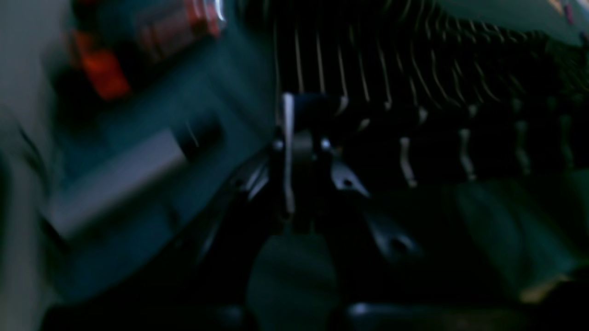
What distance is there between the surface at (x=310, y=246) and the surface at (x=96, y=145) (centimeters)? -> About 19.8 centimeters
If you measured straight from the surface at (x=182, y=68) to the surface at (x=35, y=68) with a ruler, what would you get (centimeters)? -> About 10.9 centimeters
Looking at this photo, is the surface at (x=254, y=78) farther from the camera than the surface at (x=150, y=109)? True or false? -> True
